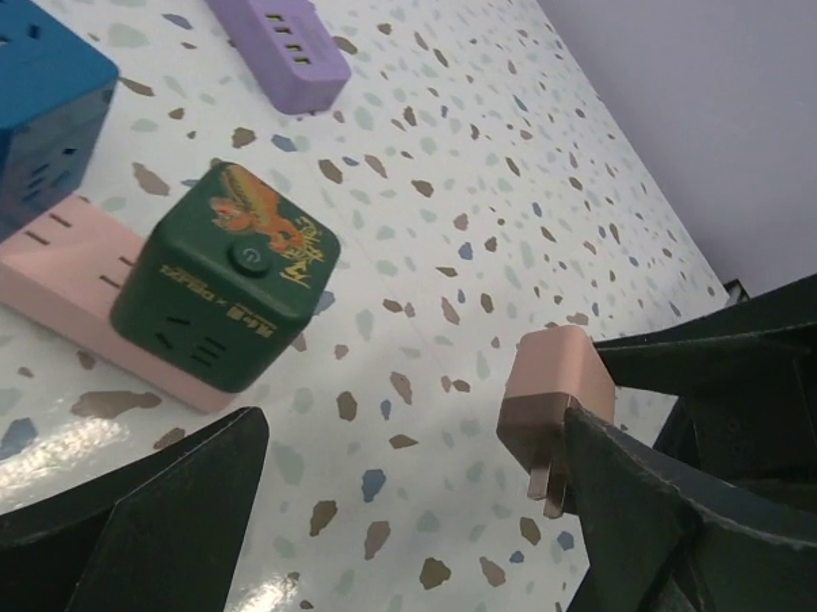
- Reading the image from its top edge downward, does the purple power strip at (285, 44) come before the plug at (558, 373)?
[A] yes [B] no
- [A]
- Which gripper side, left or right, should face away from the green cube socket for a sideways push, as the camera sees it?
[A] left [B] right
- [B]
- If a tool sits on the right side of the pink power strip at (68, 263) in the camera's view and pushes it sideways, will the pink power strip at (68, 263) move away from the gripper?
[A] no [B] yes
- [B]
- To drag the plug away from the green cube socket, should I pull it leftward in the picture?
[A] yes [B] no
- [B]
- First claim: the green cube socket is nearer the camera than the purple power strip at (285, 44). Second claim: the purple power strip at (285, 44) is nearer the camera than the green cube socket. Which is true, the second claim or the first claim?
[A] the second claim [B] the first claim
- [B]
- If a reach ended at the pink power strip at (68, 263) instead of the plug, which way must the arm go to fix it, right or left?
[A] left [B] right
- [B]
